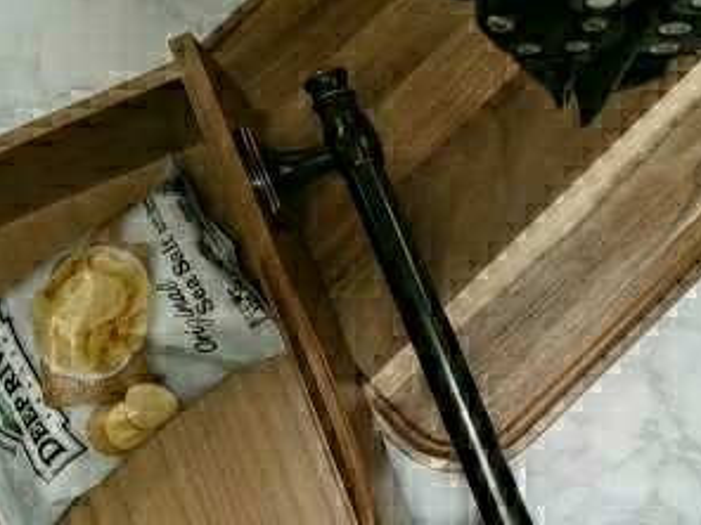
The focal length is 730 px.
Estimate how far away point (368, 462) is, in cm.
35.1
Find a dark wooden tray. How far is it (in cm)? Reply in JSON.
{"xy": [628, 228], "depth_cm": 43.3}
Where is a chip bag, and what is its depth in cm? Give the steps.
Pixel: (95, 348)
Endpoints: (36, 272), (155, 432)
Apparent size = √((155 − 36)² + (432 − 272)²) = 199 px
Physical size ≈ 10.7 cm
Depth = focal length × physical size ÷ apparent size = 730 × 10.7 ÷ 199 = 39.3 cm
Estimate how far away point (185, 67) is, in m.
0.35
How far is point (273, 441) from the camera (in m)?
0.41
